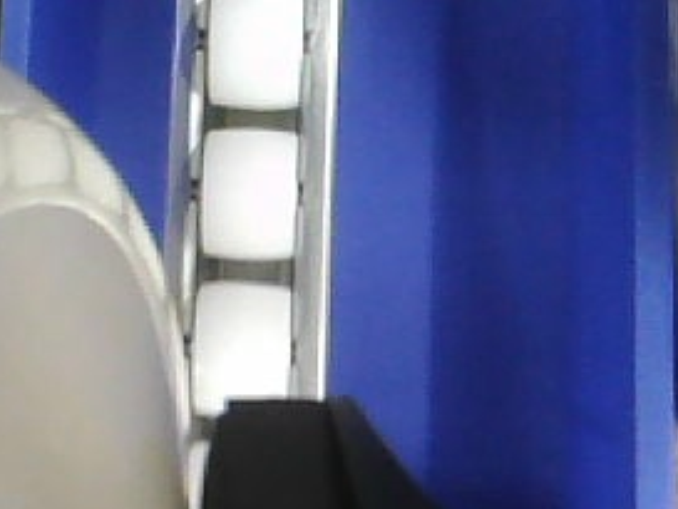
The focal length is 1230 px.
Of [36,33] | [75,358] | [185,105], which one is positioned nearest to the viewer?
[75,358]

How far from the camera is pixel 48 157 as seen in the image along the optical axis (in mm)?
118

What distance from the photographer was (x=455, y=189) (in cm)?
77.6

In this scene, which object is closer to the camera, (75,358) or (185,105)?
(75,358)

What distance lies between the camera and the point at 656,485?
23.26 inches

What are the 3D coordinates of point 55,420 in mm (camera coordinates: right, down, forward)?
(-21, 13, 91)

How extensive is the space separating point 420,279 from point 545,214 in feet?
0.275

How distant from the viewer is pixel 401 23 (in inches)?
30.95

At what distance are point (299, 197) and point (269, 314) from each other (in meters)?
0.028

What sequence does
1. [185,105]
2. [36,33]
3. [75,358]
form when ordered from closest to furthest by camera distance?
[75,358]
[185,105]
[36,33]

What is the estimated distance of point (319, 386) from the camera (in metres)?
0.320

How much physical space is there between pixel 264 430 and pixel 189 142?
18.7 centimetres

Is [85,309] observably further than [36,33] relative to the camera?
No

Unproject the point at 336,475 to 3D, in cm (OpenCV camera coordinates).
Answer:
(0.0, 1.8, 10.4)

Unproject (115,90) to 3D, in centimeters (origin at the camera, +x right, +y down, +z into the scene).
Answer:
(-14.3, -10.5, 77.4)

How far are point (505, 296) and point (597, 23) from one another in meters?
0.174

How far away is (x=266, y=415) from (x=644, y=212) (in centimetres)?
52.0

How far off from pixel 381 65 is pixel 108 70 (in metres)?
0.175

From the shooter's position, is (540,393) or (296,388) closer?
(296,388)

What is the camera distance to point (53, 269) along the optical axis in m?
0.105

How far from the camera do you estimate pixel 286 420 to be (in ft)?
0.371

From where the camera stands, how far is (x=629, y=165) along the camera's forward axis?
0.620 metres

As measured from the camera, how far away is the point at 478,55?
2.558ft
